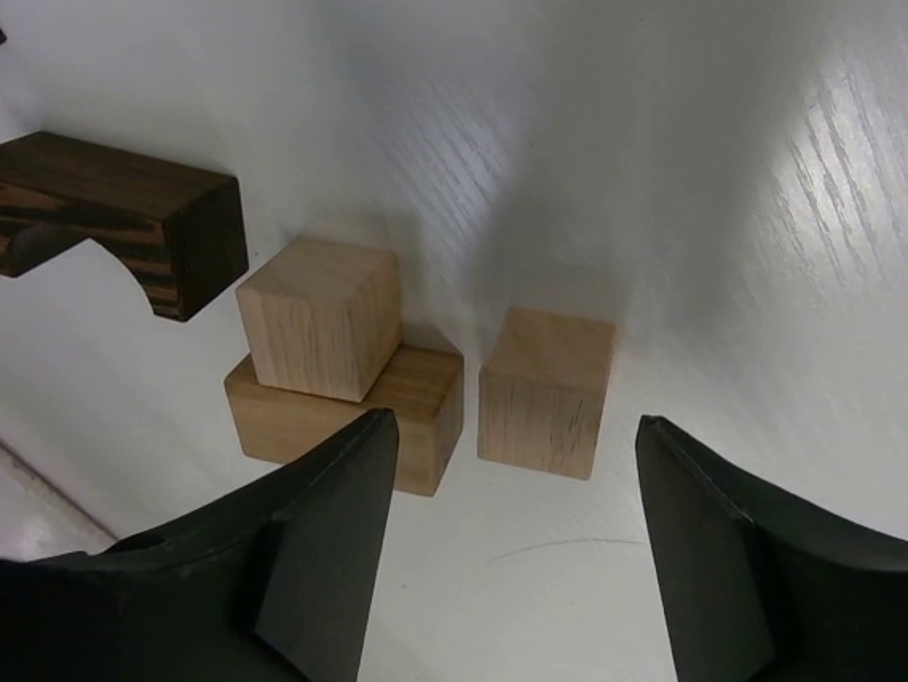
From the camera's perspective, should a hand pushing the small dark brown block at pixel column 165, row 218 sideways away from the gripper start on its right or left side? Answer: right
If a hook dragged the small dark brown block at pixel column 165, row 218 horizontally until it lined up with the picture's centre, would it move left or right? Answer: right
